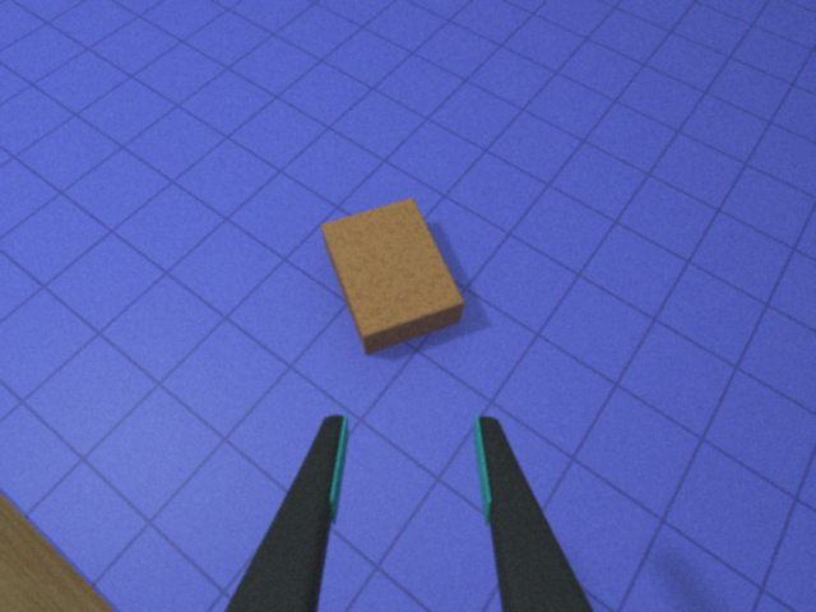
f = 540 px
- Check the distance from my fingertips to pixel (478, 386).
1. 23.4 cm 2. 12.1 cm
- 2
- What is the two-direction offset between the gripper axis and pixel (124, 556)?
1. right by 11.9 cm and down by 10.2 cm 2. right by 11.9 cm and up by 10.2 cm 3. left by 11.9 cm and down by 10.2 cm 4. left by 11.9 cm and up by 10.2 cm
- 3
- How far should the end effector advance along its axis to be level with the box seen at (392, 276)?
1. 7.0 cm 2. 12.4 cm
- 2
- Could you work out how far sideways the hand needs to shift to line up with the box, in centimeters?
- Left by 1.0 cm.
